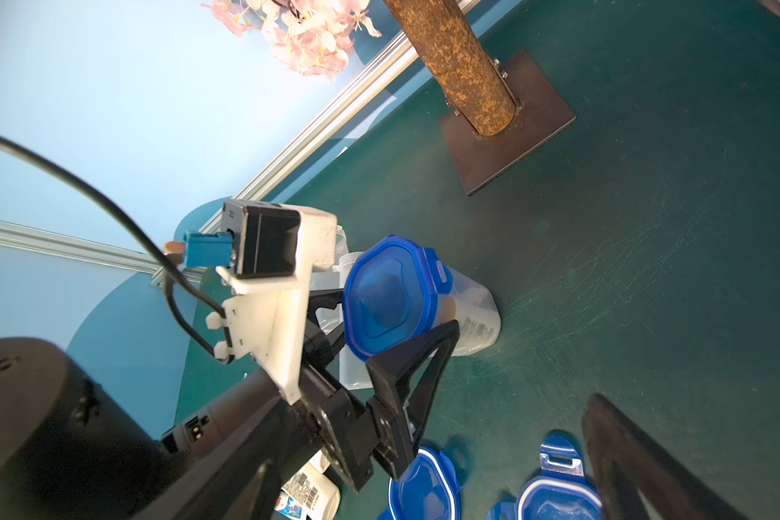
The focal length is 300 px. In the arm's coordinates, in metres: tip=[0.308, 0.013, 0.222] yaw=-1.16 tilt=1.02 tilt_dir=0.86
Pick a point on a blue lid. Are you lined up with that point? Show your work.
Blue lid: pixel (389, 293)
Spot straight below the gripper: (577, 402)
Gap right in the picture ≈ -0.089 m
Gap up in the picture ≈ 0.069 m
Picture right, in the arm's axes = (cos(yaw), sin(yaw)) = (cos(-1.16), sin(-1.16)) = (0.399, -0.917)
Picture up, in the arm's axes = (-sin(yaw), cos(yaw)) = (0.917, 0.399)
Move = gap right × picture right + gap up × picture up = -0.089 × (0.399, -0.917) + 0.069 × (0.917, 0.399) = (0.028, 0.109) m
Goal = tip + move = (0.308, 0.013) + (0.028, 0.109) = (0.336, 0.122) m
Distance to move = √(0.028² + 0.109²) = 0.113 m
Lined up (within 0.02 m)? 0.113 ≥ 0.02, so no
